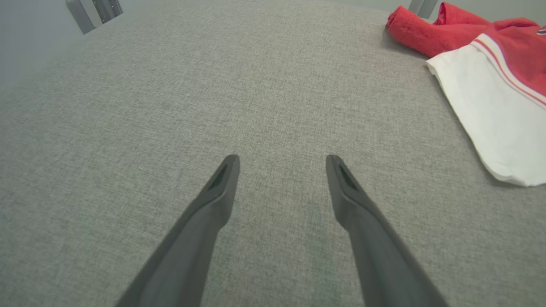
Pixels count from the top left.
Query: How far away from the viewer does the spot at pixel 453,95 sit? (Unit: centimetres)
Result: 18.0
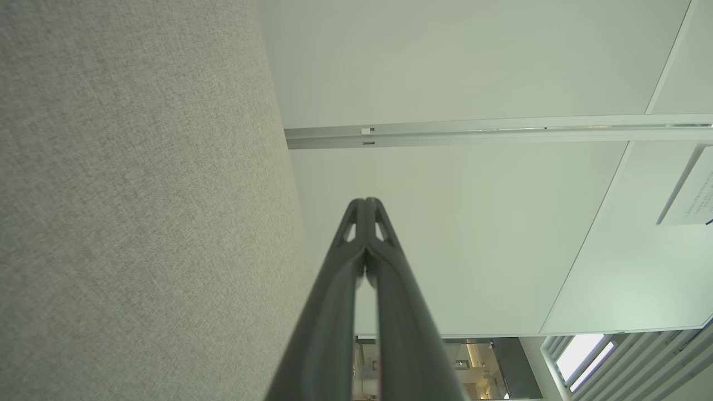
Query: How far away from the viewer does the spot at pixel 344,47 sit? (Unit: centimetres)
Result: 65.3
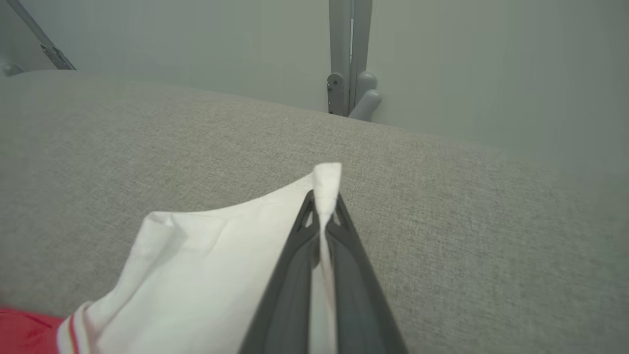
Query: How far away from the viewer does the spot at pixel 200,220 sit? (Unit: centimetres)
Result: 15.9
